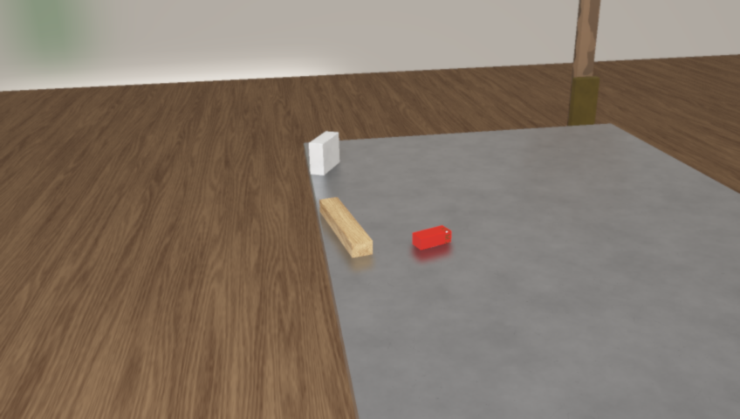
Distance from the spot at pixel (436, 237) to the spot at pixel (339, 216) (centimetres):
16.6
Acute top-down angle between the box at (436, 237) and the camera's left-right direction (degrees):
29
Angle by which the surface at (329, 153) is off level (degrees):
90
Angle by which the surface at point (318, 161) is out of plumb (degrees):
0
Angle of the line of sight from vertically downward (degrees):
67
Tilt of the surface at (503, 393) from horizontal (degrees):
0
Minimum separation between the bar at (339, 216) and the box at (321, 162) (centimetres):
17.7
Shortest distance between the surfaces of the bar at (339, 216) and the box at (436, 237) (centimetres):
6.7
